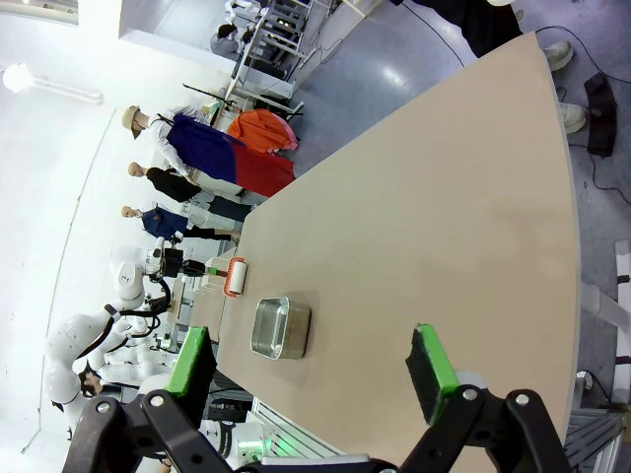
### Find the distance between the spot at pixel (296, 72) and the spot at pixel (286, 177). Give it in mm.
I'd say 2515 mm.

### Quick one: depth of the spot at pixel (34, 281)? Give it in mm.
About 3407 mm from the camera.

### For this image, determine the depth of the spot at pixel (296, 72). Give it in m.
That's 4.437 m.

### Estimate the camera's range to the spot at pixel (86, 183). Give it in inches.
Maybe 153.2 in.

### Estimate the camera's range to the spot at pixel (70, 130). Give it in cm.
378.2 cm.

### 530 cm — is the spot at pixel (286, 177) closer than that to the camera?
yes

